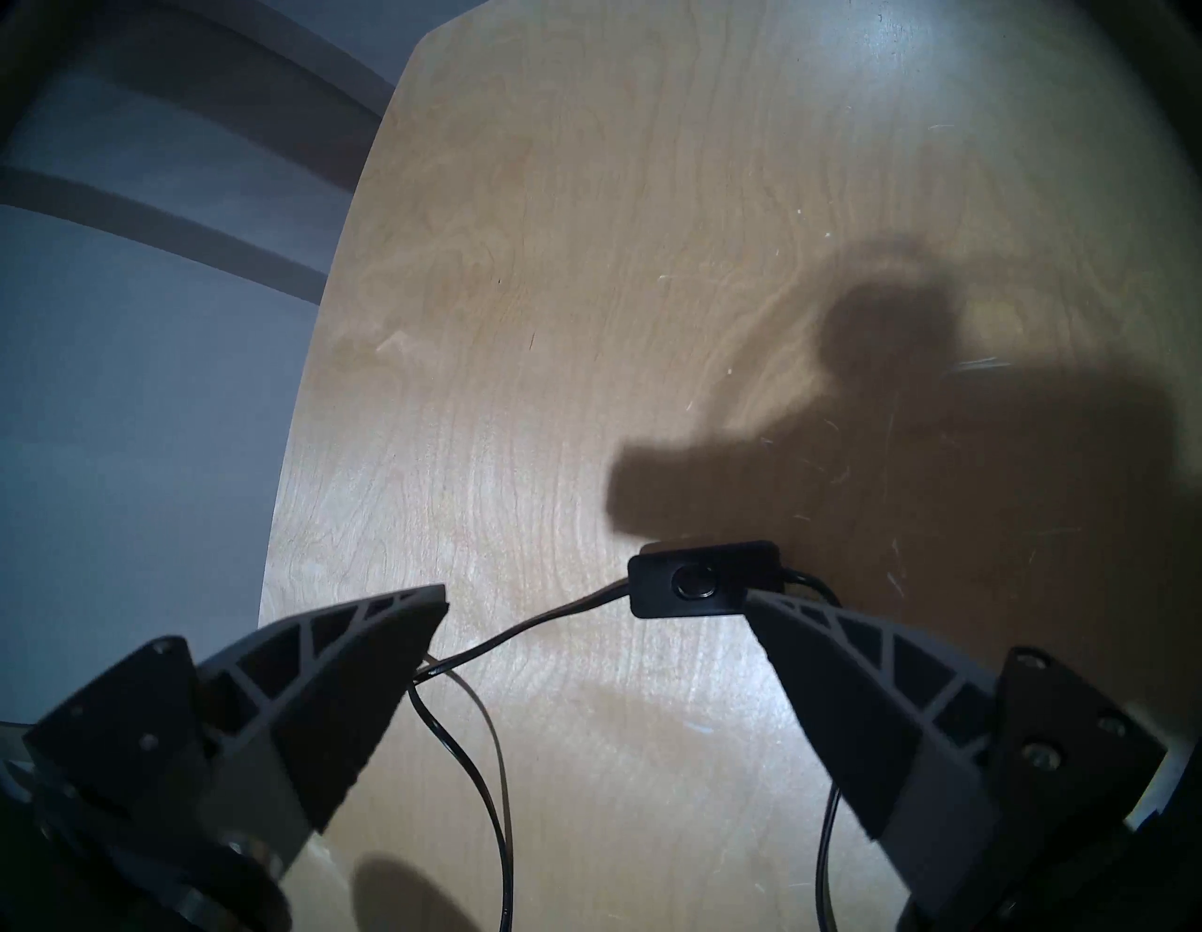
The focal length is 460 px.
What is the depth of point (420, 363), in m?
0.297
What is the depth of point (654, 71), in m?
0.225
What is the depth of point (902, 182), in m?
0.157
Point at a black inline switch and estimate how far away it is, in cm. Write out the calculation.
Location: (703, 580)
Edge pixels: (629, 590), (782, 573)
Size in pixels = √((782 - 629)² + (590 - 573)²) = 154 px
True size ≈ 5.9 cm
Distance = focal length × true size / size in pixels = 460 × 5.9 / 154 = 17.6 cm
